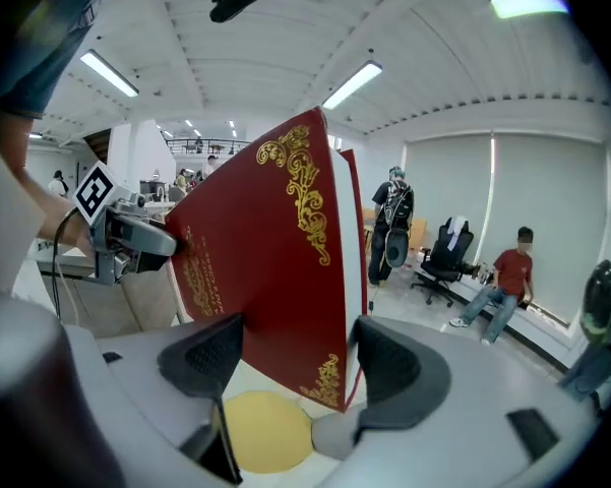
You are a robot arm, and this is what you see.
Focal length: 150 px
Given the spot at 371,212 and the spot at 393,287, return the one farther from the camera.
The spot at 371,212.
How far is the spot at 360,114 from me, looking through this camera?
Around 8.0 ft.
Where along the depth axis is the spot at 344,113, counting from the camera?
Around 8.2 ft.
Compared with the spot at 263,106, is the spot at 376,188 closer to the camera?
No.
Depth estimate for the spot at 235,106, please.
Around 7.4 ft.
